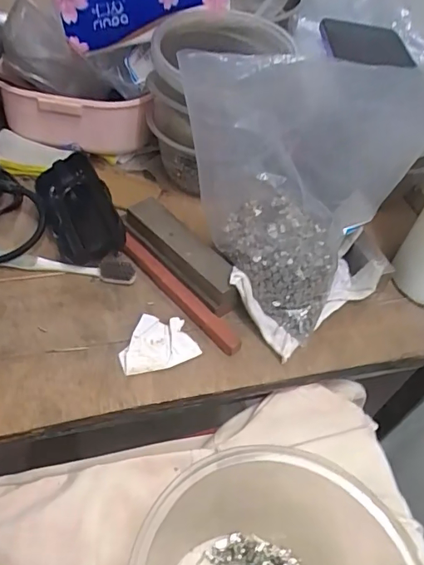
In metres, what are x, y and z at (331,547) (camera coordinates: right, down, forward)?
(0.074, 0.165, 0.296)

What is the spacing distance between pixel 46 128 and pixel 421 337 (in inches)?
14.48

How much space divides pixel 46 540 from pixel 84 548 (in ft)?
0.073

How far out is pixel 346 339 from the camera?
368 millimetres

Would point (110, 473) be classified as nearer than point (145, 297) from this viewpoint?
Yes

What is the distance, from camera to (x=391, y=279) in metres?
0.405

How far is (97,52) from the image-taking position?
42.4 centimetres

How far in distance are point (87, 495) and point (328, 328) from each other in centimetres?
20.8

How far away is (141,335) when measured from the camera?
0.333 metres

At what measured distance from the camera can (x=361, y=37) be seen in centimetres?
50.3

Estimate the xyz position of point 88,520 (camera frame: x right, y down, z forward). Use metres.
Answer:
(-0.073, 0.141, 0.276)

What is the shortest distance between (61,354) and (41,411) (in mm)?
44

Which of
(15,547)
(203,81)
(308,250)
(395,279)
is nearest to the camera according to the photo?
(15,547)

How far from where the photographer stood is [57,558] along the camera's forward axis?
0.858 feet

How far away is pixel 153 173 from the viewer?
0.460 m

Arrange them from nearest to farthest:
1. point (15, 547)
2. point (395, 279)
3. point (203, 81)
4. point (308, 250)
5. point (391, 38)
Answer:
point (15, 547)
point (203, 81)
point (308, 250)
point (395, 279)
point (391, 38)

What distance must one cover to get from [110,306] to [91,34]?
23.8cm

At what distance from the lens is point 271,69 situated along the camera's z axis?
0.276 metres

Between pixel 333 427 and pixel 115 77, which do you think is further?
pixel 115 77

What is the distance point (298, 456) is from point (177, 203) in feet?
0.880

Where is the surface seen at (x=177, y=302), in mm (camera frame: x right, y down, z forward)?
(-26, 16, 368)

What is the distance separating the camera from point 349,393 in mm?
380

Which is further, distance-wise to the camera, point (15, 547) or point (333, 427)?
point (333, 427)
